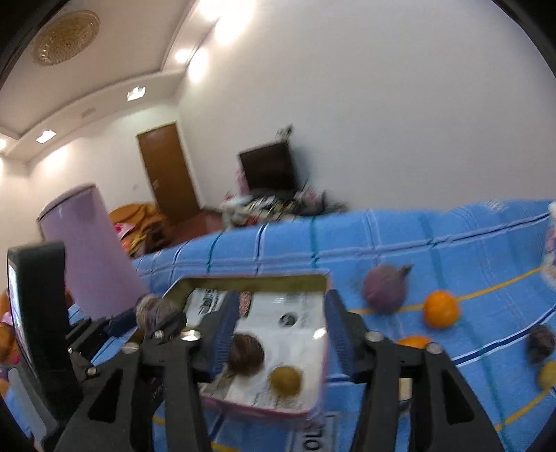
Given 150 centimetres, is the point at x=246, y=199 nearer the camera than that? No
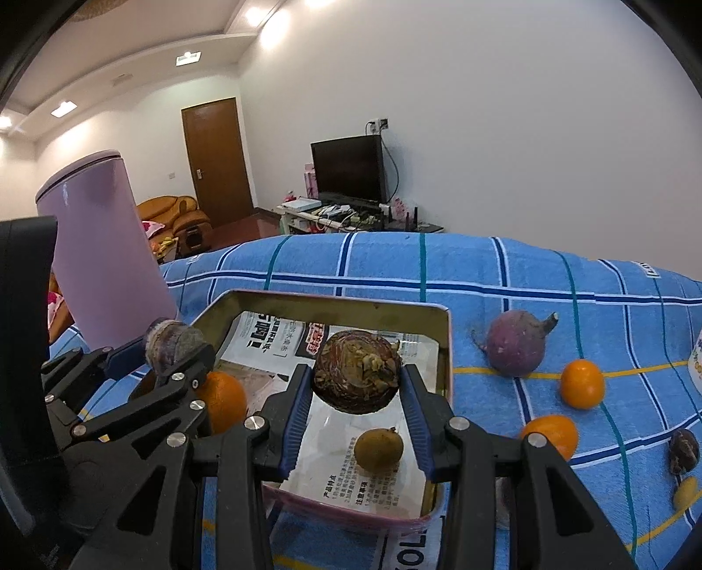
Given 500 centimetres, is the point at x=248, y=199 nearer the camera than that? Yes
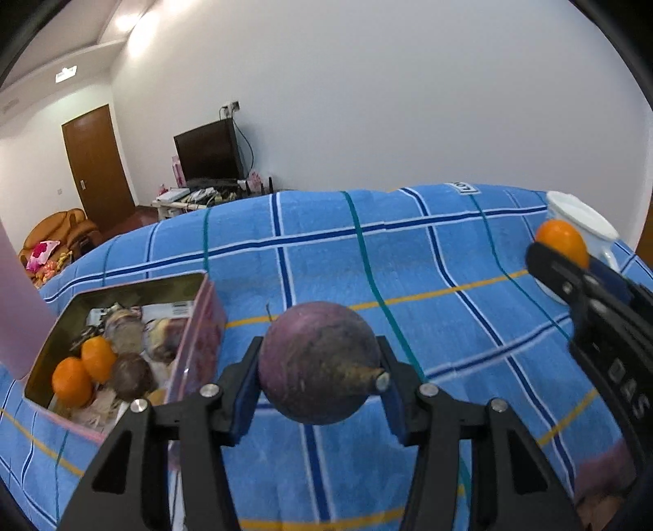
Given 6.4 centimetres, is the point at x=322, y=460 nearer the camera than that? No
